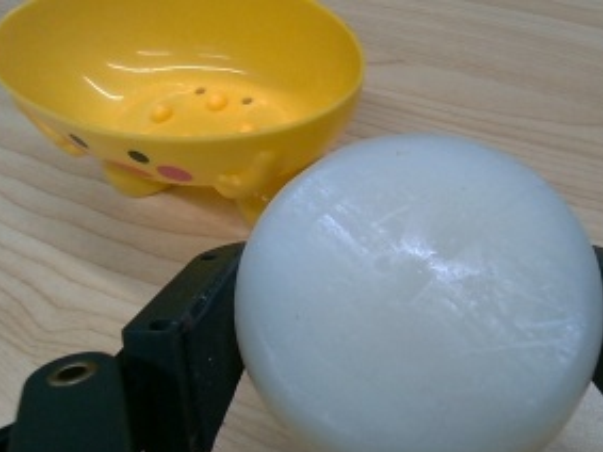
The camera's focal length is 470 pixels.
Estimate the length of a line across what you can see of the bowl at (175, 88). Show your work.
Actual span ~ 9.7 cm
Opposite edges: (22, 113), (350, 113)
Span in the image = 350 - 22 = 328 px
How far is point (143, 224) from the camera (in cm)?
17.8
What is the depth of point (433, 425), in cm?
6.7
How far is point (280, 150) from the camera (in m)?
0.128
